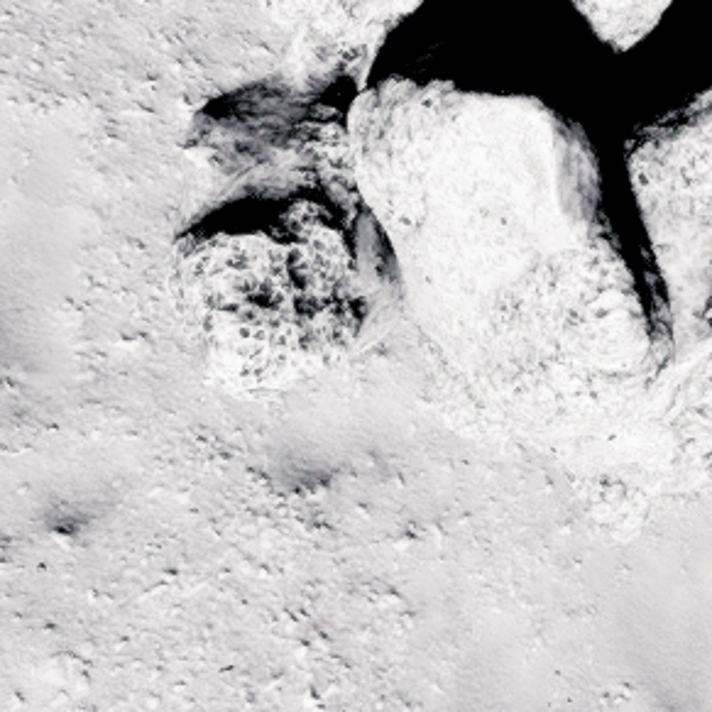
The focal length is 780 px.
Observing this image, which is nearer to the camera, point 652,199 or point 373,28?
point 652,199

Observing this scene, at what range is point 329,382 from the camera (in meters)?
5.87

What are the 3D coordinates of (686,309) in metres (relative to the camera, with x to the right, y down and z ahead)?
(2.17, -0.30, 4.84)

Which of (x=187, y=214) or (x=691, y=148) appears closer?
(x=691, y=148)

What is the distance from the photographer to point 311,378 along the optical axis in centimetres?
550

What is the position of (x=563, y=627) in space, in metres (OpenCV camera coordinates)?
(1.63, 2.04, 6.15)

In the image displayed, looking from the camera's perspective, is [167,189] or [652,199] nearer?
[652,199]

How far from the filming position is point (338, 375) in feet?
19.3

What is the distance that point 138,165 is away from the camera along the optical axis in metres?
5.73

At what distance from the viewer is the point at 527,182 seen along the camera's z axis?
411cm

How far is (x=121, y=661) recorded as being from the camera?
5.38 m

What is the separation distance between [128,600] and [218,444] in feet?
3.36

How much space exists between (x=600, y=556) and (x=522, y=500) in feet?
2.72

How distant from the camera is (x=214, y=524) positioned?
558cm

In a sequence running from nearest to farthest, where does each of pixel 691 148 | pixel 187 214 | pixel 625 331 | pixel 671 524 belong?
pixel 625 331 → pixel 691 148 → pixel 187 214 → pixel 671 524

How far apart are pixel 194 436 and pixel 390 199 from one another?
2041 millimetres

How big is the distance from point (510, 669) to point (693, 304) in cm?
302

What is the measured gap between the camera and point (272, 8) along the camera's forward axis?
6.02 meters

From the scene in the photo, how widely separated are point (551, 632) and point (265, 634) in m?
2.12

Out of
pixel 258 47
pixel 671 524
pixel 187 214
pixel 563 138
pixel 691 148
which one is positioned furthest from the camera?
pixel 671 524

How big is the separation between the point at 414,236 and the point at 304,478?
185 cm

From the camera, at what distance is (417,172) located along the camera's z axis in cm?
463

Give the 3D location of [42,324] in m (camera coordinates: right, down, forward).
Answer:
(-1.92, -0.26, 5.48)
